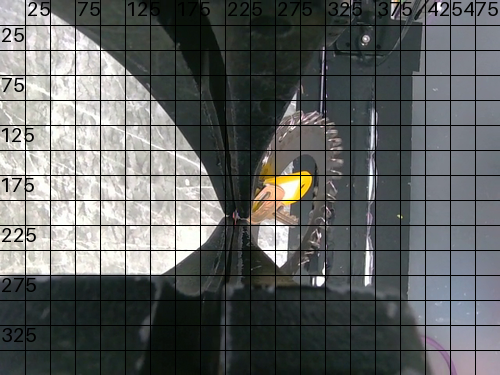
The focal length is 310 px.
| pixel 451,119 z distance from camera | 39.5 cm |
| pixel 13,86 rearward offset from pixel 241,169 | 28.1 cm |
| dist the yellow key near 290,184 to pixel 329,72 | 28.7 cm |
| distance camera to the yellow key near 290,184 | 16.8 cm |
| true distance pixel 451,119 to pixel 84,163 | 48.0 cm |
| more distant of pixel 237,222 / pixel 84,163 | pixel 84,163 |
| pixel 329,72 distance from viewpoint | 39.8 cm |
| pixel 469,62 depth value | 39.7 cm |
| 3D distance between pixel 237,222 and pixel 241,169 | 3.4 cm |
